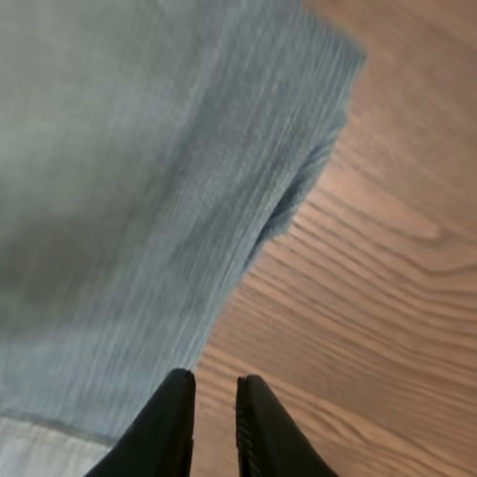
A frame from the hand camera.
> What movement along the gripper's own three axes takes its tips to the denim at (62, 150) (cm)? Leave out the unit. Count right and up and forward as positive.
-7.4, 2.0, 13.2
